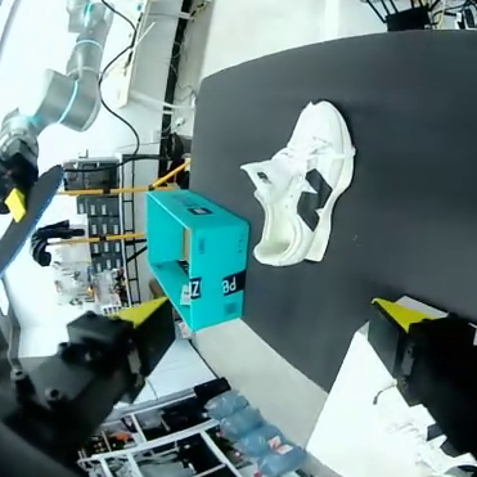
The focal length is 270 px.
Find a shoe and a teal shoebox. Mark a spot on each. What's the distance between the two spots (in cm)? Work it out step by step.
Shoe: at (301, 185), depth ~ 41.3 cm
Teal shoebox: at (198, 241), depth ~ 58.1 cm
Difference in the image plane ~ 23.1 cm
Depth difference = 58.1 - 41.3 = 16.8 cm
Total distance = sqrt(difference in the image plane**2 + depth difference**2) = sqrt(23.1**2 + 16.8**2) = 28.6 cm
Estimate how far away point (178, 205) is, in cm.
73.6
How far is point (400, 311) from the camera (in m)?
0.09
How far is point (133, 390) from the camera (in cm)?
6.5
